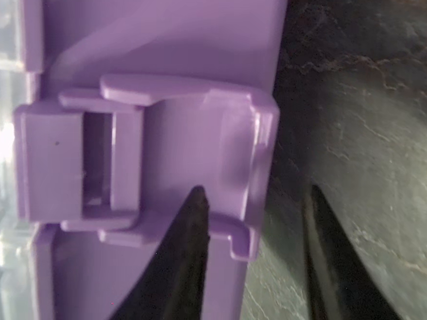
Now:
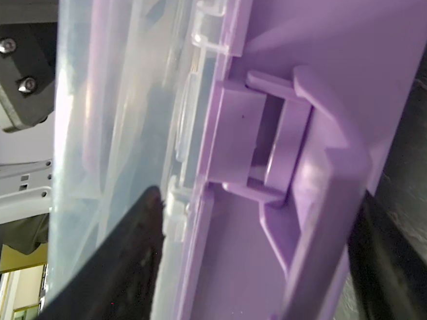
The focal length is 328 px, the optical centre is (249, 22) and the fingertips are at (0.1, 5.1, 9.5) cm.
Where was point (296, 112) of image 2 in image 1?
[127, 125]
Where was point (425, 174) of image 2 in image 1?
[323, 156]
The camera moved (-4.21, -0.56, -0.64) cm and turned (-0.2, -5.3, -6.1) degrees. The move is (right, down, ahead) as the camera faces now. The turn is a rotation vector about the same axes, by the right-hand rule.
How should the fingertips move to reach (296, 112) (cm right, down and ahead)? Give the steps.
Match in image 1: (127, 125)
Lens distortion: small
With the camera's turn undone = (127, 125) rotated by (0.2, 5.3, 6.1) degrees = (151, 109)
Shift in x = 151 - 296 = -145 px
Pixels from centre = 151 - 249 = -98 px
Depth = (focal length * move right - pixels from centre * move ahead) / shift = (328 * (-4.21) - (-98) * (-0.64)) / (-145) = (-1380.88 - 62.72) / (-145) = -1443.6 / (-145) = 10.0 cm
Right of the camera = (x - centre x) * depth / focal length = (296 - 249) * 10.0 / 328 = 1.4 cm
Down from the camera = (y - centre y) * depth / focal length = (112 - 22) * 10.0 / 328 = 2.7 cm
Offset = (right, down, depth) - fingertips = (1.4, 2.7, 10.0) - (0.1, 5.1, 9.5) = (1.3, -2.4, 0.5) cm
Between the fingers? no
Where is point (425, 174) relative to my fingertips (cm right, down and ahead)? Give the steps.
Match in image 1: (323, 156)
Lens distortion: small
With the camera's turn undone = (323, 156) rotated by (0.2, 5.3, 6.1) degrees = (340, 167)
Shift in x = 340 - 425 = -85 px
Pixels from centre = 340 - 249 = 91 px
Depth = (focal length * move right - pixels from centre * move ahead) / shift = (328 * (-4.21) - 91 * (-0.64)) / (-85) = (-1380.88 - (-58.24)) / (-85) = -1322.64 / (-85) = 15.6 cm
Right of the camera ≈ 8.4 cm
Down from the camera ≈ 6.7 cm
Offset = (right, down, depth) - fingertips = (8.4, 6.7, 15.6) - (0.1, 5.1, 9.5) = (8.3, 1.6, 6.1) cm
Between the fingers? no
